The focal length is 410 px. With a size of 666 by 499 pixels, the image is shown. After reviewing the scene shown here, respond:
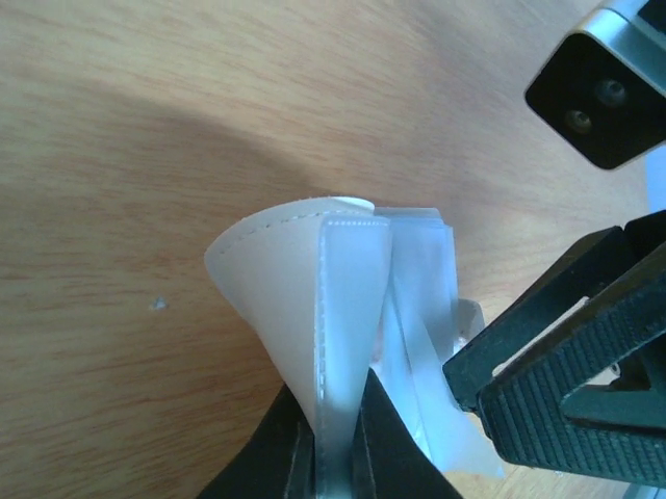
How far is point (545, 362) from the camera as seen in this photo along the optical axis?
0.280 ft

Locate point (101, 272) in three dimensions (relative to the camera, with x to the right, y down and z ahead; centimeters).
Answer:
(-5.0, 0.6, 8.9)

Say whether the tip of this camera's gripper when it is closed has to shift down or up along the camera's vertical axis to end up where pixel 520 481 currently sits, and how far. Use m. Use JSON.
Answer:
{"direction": "down", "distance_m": 0.097}

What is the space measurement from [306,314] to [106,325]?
0.047 m

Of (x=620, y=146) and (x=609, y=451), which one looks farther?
(x=620, y=146)

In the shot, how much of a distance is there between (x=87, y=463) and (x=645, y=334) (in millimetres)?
118

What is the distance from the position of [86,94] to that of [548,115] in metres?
0.141

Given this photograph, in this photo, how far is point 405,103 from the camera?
0.564 feet

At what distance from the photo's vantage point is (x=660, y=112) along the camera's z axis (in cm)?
11.1

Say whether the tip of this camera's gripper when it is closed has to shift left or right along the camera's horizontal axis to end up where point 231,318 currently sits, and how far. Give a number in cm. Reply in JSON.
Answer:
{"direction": "left", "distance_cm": 2.7}

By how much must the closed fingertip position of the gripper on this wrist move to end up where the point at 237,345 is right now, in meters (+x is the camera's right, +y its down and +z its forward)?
(-0.026, -0.007, 0.015)

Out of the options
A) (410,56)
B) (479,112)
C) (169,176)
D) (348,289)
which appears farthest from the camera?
(479,112)

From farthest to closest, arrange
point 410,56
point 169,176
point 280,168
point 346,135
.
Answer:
point 410,56, point 346,135, point 280,168, point 169,176

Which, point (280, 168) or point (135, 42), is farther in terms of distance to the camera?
point (280, 168)

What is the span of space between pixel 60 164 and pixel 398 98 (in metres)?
0.127

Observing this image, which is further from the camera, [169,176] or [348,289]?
[169,176]

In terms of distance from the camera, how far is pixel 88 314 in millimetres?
87

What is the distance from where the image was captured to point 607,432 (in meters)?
0.082

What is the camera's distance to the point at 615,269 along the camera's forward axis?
132mm

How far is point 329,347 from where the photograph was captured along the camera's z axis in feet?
0.247

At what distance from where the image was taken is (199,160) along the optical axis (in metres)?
0.107

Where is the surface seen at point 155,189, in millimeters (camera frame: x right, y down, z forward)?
(-42, -14, 98)

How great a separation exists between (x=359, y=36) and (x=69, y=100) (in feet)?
0.351

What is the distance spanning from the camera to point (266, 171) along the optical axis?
0.121 meters

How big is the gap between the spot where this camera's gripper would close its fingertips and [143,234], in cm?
5.8

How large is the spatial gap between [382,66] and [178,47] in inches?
3.40

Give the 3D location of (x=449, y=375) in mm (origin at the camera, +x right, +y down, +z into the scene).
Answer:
(38, 41, 130)
